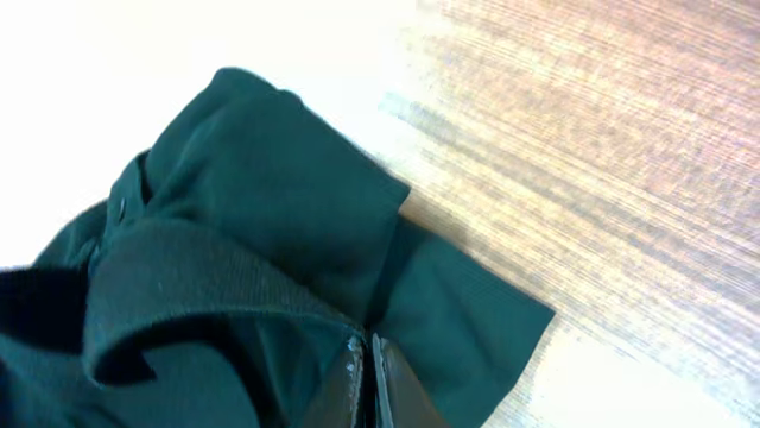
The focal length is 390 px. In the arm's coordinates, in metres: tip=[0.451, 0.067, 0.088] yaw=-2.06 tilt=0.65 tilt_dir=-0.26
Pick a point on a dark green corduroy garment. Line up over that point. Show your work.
Dark green corduroy garment: pixel (263, 186)
Where the gripper would land: (406, 326)
Offset right in the picture ≈ -0.056 m
Offset up in the picture ≈ 0.057 m
Picture right, in the arm's axes = (cos(yaw), sin(yaw)) = (cos(-2.06), sin(-2.06)) = (-0.470, -0.883)
Picture up, in the arm's axes = (-sin(yaw), cos(yaw)) = (0.883, -0.470)
Move = offset right * picture right + offset up * picture up = -0.056 * (-0.470, -0.883) + 0.057 * (0.883, -0.470) = (0.077, 0.023) m
Target = tip + move = (0.451, 0.067) + (0.077, 0.023) = (0.528, 0.090) m
Distance to move = sqrt(0.077^2 + 0.023^2) = 0.080 m
Already lined up (within 0.02 m)? 0.080 >= 0.02, so no
